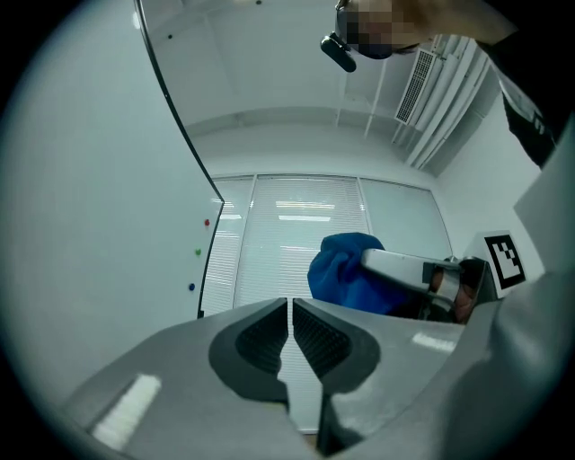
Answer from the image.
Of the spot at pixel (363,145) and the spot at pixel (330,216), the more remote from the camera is the spot at pixel (363,145).
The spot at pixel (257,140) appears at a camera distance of 1.5 m.
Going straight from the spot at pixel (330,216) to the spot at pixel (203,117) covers 2.1 m.
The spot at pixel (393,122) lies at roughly 1.3 m from the camera.
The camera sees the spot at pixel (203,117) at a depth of 1.3 m.
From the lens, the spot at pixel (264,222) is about 1.1 m away.
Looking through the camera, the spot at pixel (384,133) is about 1.5 m away.
